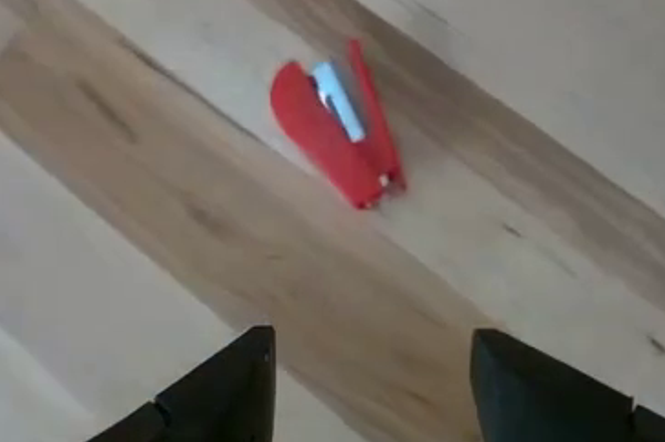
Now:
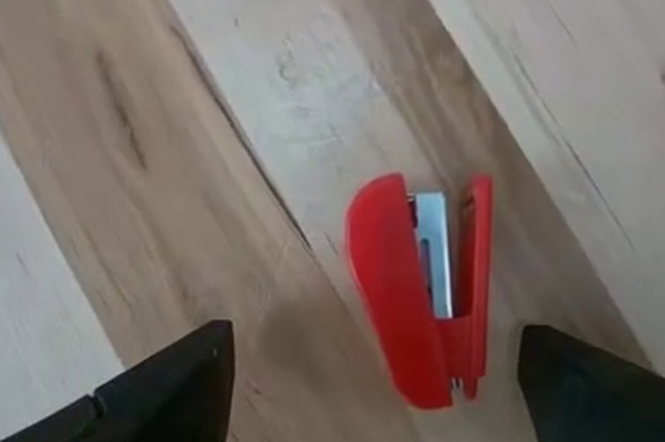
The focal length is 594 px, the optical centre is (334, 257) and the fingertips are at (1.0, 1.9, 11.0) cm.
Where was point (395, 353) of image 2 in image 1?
[337, 177]
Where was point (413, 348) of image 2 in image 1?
[346, 167]
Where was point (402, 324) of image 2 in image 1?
[334, 156]
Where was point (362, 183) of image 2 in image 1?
[272, 78]
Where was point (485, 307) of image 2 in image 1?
[383, 121]
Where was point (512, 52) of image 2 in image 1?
out of view
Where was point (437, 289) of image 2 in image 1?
[347, 123]
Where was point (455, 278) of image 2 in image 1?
[357, 111]
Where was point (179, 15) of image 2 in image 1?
[121, 31]
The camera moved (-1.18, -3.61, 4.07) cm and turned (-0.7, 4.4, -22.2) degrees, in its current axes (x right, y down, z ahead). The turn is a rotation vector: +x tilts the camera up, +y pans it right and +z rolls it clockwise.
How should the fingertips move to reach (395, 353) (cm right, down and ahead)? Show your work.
In image 1: (337, 177)
Lens distortion: small
With the camera's turn undone = (337, 177) rotated by (0.7, -4.4, 22.2) degrees = (324, 168)
Disparity in y = 168 - 353 = -185 px
Pixels from centre = 168 - 257 = -89 px
Depth = (focal length · move down - pixels from centre · move ahead) / disparity = (594 · (-3.61) - (-89) · 4.07) / (-185) = (-2144.34 - (-362.23)) / (-185) = -1782.11 / (-185) = 9.6 cm
Right of the camera = (x - centre x) · depth / focal length = (395 - 334) · 9.6 / 594 = 1.0 cm
Down from the camera = (y - centre y) · depth / focal length = (353 - 257) · 9.6 / 594 = 1.6 cm
Offset = (right, down, depth) - fingertips = (1.0, 1.6, 9.6) - (1.0, 1.9, 11.0) = (0.0, -0.3, -1.4) cm
If I closed now, would that point be between the fingertips? yes
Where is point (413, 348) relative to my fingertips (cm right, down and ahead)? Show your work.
In image 1: (346, 167)
Lens distortion: small
With the camera's turn undone = (346, 167) rotated by (0.7, -4.4, 22.2) degrees = (336, 162)
Disparity in y = 162 - 348 = -186 px
Pixels from centre = 162 - 257 = -95 px
Depth = (focal length · move down - pixels from centre · move ahead) / disparity = (594 · (-3.61) - (-95) · 4.07) / (-186) = (-2144.34 - (-386.65)) / (-186) = -1757.69 / (-186) = 9.4 cm
Right of the camera = (x - centre x) · depth / focal length = (413 - 334) · 9.4 / 594 = 1.3 cm
Down from the camera = (y - centre y) · depth / focal length = (348 - 257) · 9.4 / 594 = 1.4 cm
Offset = (right, down, depth) - fingertips = (1.3, 1.4, 9.4) - (1.0, 1.9, 11.0) = (0.3, -0.5, -1.6) cm
If I closed now, would that point be between the fingertips? yes
